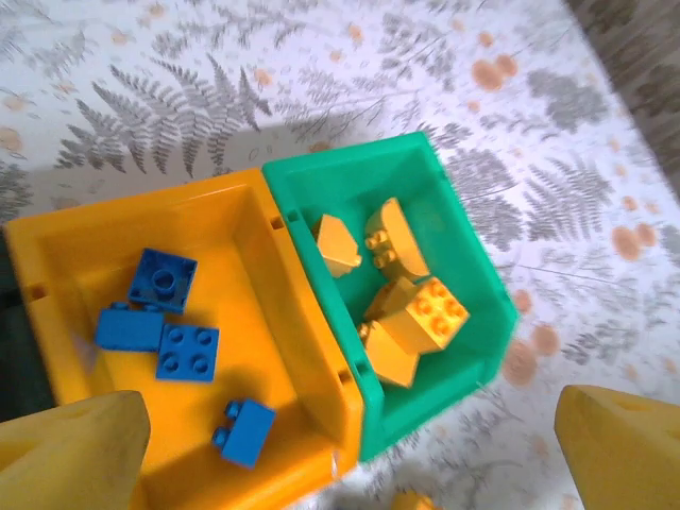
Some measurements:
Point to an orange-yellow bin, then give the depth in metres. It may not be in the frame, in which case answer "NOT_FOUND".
(255, 276), 0.271 metres
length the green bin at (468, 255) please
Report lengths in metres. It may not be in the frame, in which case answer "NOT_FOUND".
The true length of the green bin at (468, 255), not its pixel size, is 0.180 metres.
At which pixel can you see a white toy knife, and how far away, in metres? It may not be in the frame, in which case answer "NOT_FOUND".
NOT_FOUND
